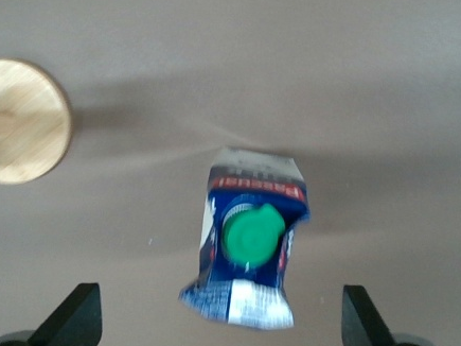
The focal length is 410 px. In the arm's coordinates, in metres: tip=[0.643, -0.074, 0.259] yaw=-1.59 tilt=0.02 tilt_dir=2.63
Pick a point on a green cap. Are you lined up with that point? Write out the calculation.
Green cap: at (251, 234)
Going straight down, the gripper lands at: (229, 254)
Offset right in the image: about 0.012 m
Offset up in the image: about 0.011 m
Image right, in the arm's axes = (cos(yaw), sin(yaw)) = (cos(-1.59), sin(-1.59)) = (-0.019, -1.000)
Image up, in the arm's axes = (-sin(yaw), cos(yaw)) = (1.000, -0.019)
Move = offset right * image right + offset up * image up = 0.012 * (-0.019, -1.000) + 0.011 * (1.000, -0.019) = (0.011, -0.012) m
New position = tip + move = (0.643, -0.074) + (0.011, -0.012) = (0.654, -0.086) m
Distance to move = sqrt(0.011^2 + (-0.012)^2) = 0.016 m
Lined up (within 0.02 m)? 0.016 < 0.02, so yes
